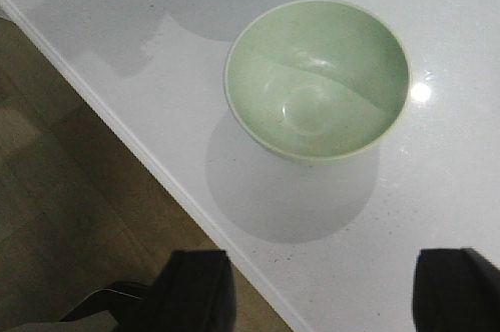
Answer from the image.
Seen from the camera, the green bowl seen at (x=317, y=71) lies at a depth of 39.9 centimetres.
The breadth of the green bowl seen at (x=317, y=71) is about 12.3 centimetres.
